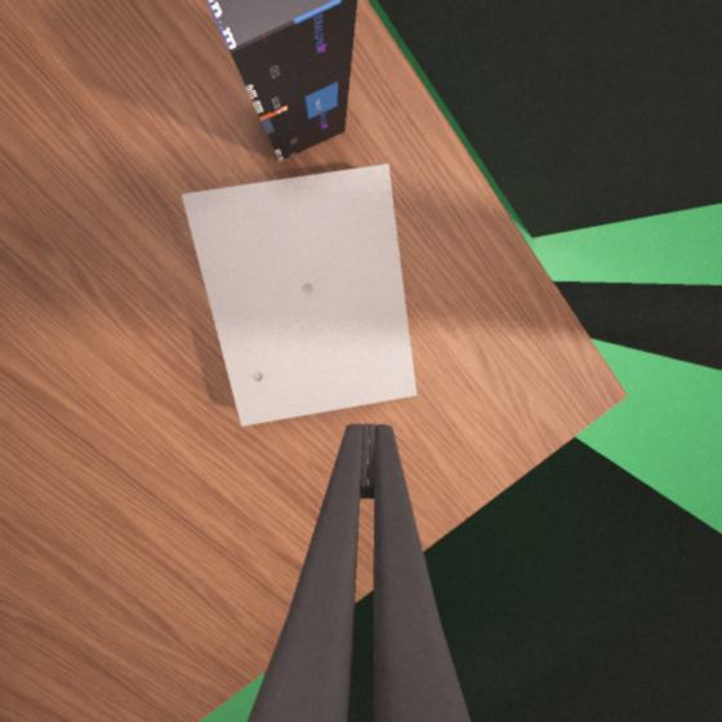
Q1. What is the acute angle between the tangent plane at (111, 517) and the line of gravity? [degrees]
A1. 90 degrees

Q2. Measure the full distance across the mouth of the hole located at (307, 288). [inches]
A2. 0.3 inches

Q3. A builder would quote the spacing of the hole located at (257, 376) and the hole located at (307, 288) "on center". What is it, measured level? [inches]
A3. 3.0 inches

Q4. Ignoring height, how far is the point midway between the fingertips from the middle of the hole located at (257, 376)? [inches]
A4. 2.9 inches

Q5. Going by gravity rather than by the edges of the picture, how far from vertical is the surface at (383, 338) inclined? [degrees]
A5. 90 degrees

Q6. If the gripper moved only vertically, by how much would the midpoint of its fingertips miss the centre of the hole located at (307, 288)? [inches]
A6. 2.0 inches

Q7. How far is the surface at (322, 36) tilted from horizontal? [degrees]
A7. 90 degrees

